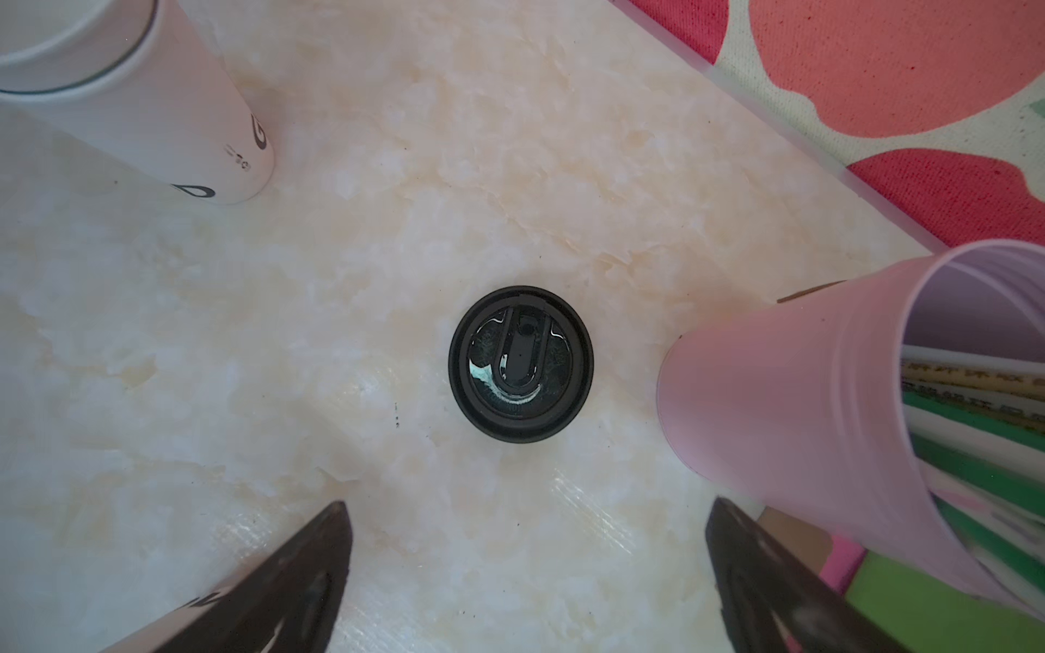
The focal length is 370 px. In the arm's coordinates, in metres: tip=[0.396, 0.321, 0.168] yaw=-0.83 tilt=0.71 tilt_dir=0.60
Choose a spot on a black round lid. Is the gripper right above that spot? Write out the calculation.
Black round lid: at (520, 347)
Spot straight below the gripper: (500, 454)
Offset right in the picture ~ 0.010 m
Offset up in the picture ~ 0.061 m
Picture right, in the arm's axes = (cos(yaw), sin(yaw)) = (cos(-0.83), sin(-0.83)) = (0.675, -0.738)
Picture up, in the arm's axes = (-sin(yaw), cos(yaw)) = (0.738, 0.675)
Move = offset right * picture right + offset up * picture up = 0.010 * (0.675, -0.738) + 0.061 * (0.738, 0.675) = (0.052, 0.034) m
Goal = tip + move = (0.396, 0.321) + (0.052, 0.034) = (0.448, 0.355) m
Length of the move = sqrt(0.052**2 + 0.034**2) = 0.062 m
Lined up (within 0.02 m)? 0.062 >= 0.02, so no
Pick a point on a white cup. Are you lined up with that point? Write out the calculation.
White cup: at (161, 112)
Spot straight below the gripper: (500, 454)
Offset right in the picture ~ -0.163 m
Offset up in the picture ~ 0.149 m
Picture right, in the arm's axes = (cos(yaw), sin(yaw)) = (cos(-0.83), sin(-0.83)) = (0.675, -0.738)
Picture up, in the arm's axes = (-sin(yaw), cos(yaw)) = (0.738, 0.675)
Move = offset right * picture right + offset up * picture up = -0.163 * (0.675, -0.738) + 0.149 * (0.738, 0.675) = (0.000, 0.221) m
Goal = tip + move = (0.396, 0.321) + (0.000, 0.221) = (0.396, 0.542) m
Length of the move = sqrt(0.000**2 + 0.221**2) = 0.221 m
Lined up (within 0.02 m)? 0.221 >= 0.02, so no
